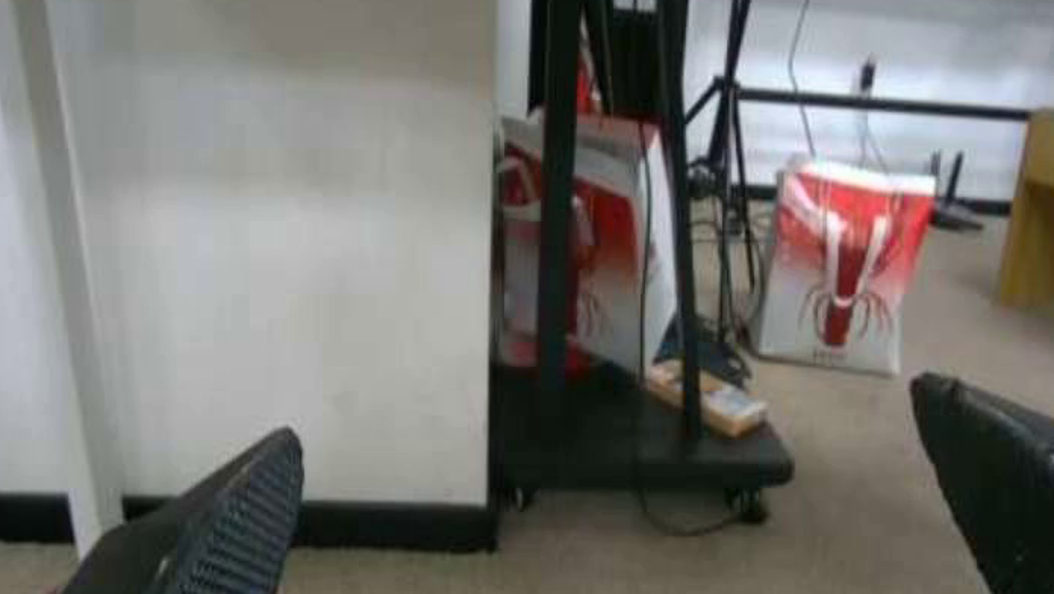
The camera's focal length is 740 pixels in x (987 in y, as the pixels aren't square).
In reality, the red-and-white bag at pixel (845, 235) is 0.9 feet wide.
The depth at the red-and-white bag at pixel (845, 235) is 4.6 feet.
